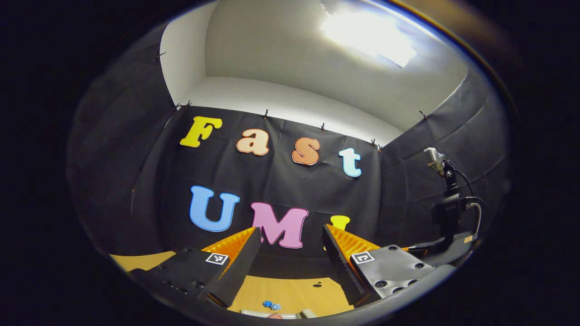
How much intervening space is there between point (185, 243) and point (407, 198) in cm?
115.0

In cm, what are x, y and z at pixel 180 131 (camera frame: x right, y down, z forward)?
(-67.0, -22.9, 67.1)

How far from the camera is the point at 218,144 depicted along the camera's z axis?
2.235 feet

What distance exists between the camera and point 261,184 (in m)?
0.64

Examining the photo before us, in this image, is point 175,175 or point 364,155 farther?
point 364,155

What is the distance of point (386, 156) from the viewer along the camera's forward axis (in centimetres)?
80.1

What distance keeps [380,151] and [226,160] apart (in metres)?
0.98

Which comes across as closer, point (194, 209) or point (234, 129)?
point (194, 209)

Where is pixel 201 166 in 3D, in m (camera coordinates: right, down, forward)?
(-0.436, 0.011, 0.616)

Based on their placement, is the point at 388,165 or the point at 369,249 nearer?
the point at 369,249

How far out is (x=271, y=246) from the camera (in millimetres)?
539

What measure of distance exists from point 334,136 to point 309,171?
0.33 metres

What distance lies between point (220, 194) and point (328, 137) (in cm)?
68.2

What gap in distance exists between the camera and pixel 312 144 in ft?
2.54

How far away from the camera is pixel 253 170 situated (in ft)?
2.16

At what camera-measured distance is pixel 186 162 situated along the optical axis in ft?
1.99

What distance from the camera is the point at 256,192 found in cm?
61.9
